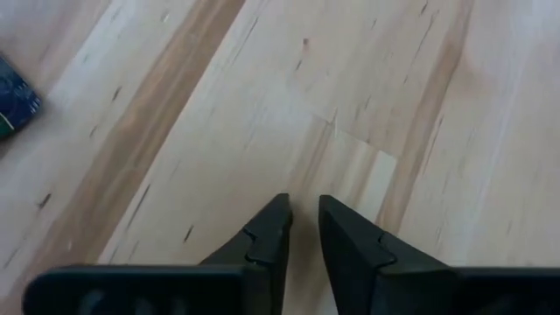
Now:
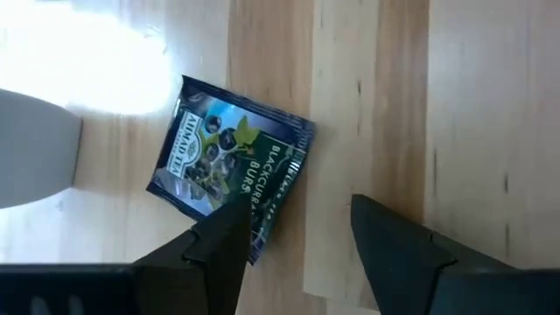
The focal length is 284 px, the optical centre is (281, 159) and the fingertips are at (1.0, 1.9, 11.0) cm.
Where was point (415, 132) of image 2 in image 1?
[143, 159]
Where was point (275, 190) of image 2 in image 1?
out of view
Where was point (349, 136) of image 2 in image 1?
[78, 135]
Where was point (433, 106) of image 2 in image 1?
[169, 144]
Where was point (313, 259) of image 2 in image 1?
out of view
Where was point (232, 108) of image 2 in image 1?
out of view
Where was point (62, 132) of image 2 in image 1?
out of view
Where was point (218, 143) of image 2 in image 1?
out of view
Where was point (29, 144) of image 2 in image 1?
out of view
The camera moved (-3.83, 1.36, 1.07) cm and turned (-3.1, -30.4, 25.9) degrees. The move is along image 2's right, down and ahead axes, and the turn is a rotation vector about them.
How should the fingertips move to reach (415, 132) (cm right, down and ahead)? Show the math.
Match in image 1: (143, 159)
Lens distortion: small
With the camera's turn undone = (143, 159) rotated by (3.1, 30.4, -25.9) degrees = (308, 167)
Shift in x = 308 - 415 = -107 px
Pixels from centre = 308 - 281 = 27 px
Depth = (focal length * move right - pixels from centre * move ahead) / shift = (284 * (-3.83) - 27 * 1.07) / (-107) = (-1087.72 - 28.89) / (-107) = -1116.61 / (-107) = 10.4 cm
Right of the camera = (x - centre x) * depth / focal length = (415 - 281) * 10.4 / 284 = 4.9 cm
Down from the camera = (y - centre y) * depth / focal length = (132 - 159) * 10.4 / 284 = -1.0 cm
From the fingertips = (right, down, depth) - fingertips = (4.9, -1.0, 10.4) - (1.0, 1.9, 11.0) = (3.9, -2.9, -0.6) cm
Between the fingers? no
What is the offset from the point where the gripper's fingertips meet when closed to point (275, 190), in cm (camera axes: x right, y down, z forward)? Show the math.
Match in image 1: out of view, so can't triangulate
Depth ≈ 12.0 cm
Right of the camera = (x - centre x) * depth / focal length = (275 - 281) * 12.0 / 284 = -0.3 cm
Down from the camera = (y - centre y) * depth / focal length = (190 - 159) * 12.0 / 284 = 1.3 cm
From the fingertips = (right, down, depth) - fingertips = (-0.3, 1.3, 12.0) - (1.0, 1.9, 11.0) = (-1.3, -0.6, 1.0) cm
Between the fingers? maybe
